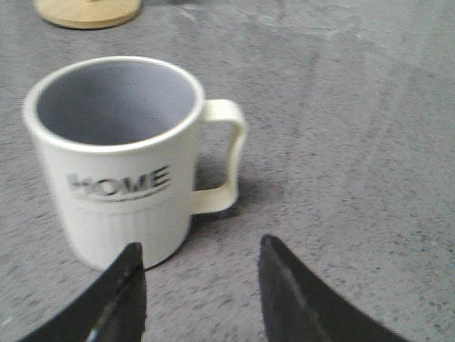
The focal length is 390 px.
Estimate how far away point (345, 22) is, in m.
0.512
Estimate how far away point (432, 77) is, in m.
0.415
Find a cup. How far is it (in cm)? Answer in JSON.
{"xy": [114, 123], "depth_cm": 24.5}
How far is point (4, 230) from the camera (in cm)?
24.9
